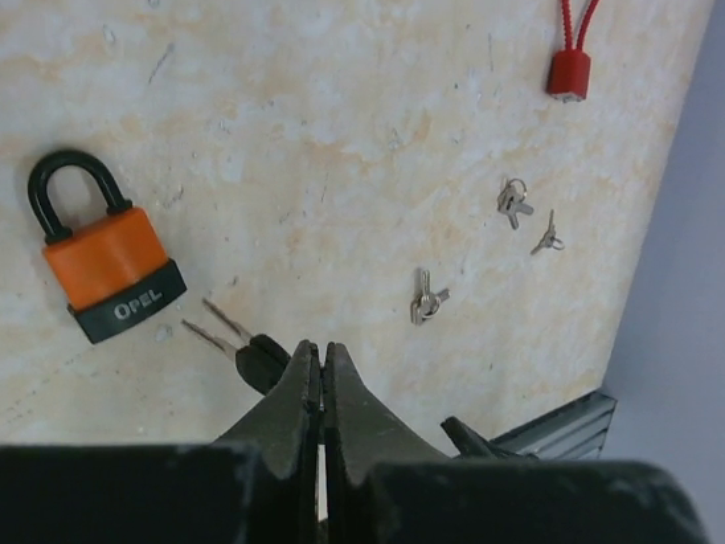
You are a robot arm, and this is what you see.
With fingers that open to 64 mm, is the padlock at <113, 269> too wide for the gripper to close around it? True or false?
false
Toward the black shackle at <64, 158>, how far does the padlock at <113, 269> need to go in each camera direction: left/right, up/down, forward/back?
left: 14 mm, up: 41 mm, back: 10 mm
